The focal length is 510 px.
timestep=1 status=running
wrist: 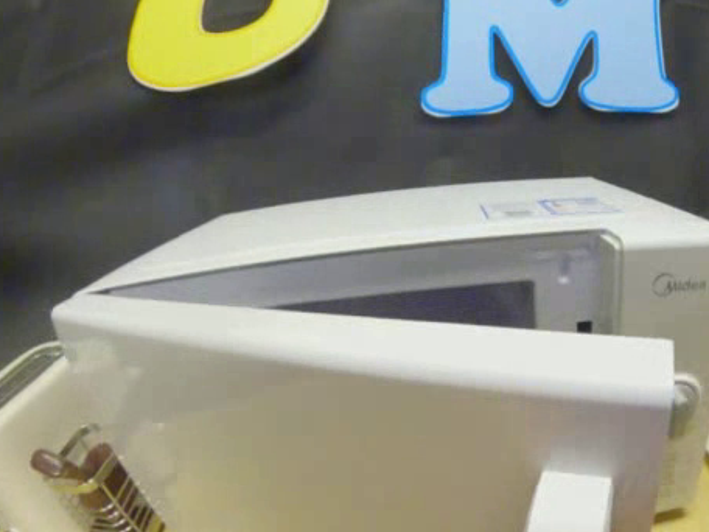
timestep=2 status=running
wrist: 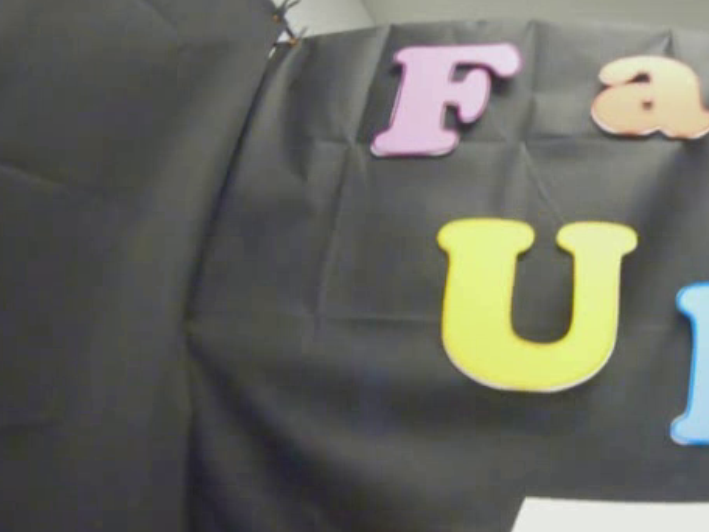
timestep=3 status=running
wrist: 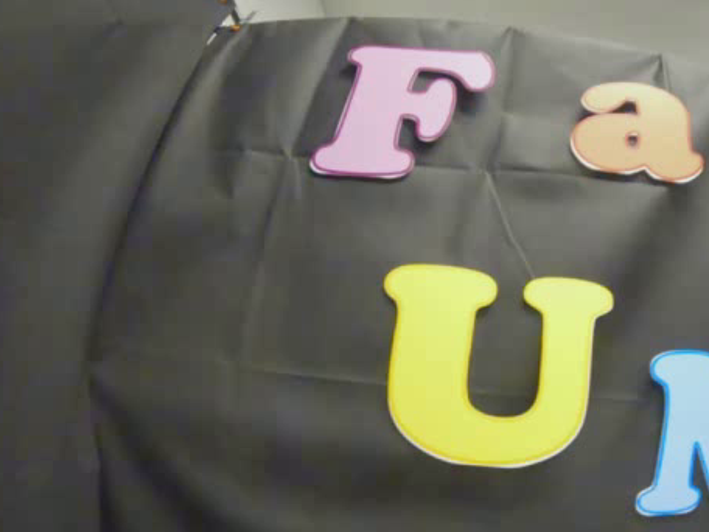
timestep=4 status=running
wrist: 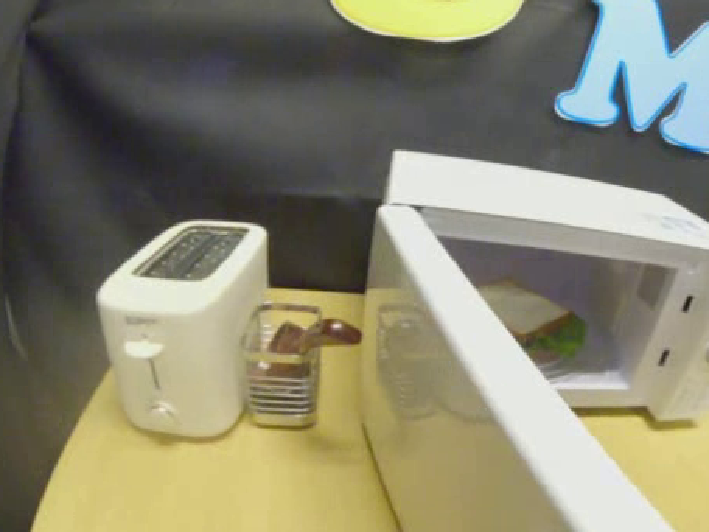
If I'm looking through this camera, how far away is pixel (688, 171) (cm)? Its depth is about 75.4 cm.
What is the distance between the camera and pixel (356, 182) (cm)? Somewhere near 76.4 cm.
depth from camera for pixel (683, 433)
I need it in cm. Approximately 49.5 cm.
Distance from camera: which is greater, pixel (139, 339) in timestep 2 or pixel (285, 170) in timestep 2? Looks like pixel (285, 170) in timestep 2.
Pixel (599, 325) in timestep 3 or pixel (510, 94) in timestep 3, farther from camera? Pixel (510, 94) in timestep 3, by depth.
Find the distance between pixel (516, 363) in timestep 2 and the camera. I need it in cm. Roughly 75.8 cm from the viewpoint.
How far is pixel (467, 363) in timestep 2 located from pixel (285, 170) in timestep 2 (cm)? Around 59.9 cm.
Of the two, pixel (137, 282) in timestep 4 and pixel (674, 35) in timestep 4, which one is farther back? Pixel (674, 35) in timestep 4 is further.
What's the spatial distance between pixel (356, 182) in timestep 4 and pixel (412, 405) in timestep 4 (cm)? About 52.2 cm apart.
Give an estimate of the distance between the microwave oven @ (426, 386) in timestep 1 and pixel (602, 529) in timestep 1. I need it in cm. It comes to 6.6 cm.
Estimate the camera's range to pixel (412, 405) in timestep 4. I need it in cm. 30.3 cm from the camera.
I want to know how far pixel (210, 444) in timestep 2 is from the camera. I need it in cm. Maybe 93.3 cm.
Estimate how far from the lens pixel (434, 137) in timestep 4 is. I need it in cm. I'd estimate 74.5 cm.
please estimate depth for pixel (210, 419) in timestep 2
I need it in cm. 94.4 cm or so.
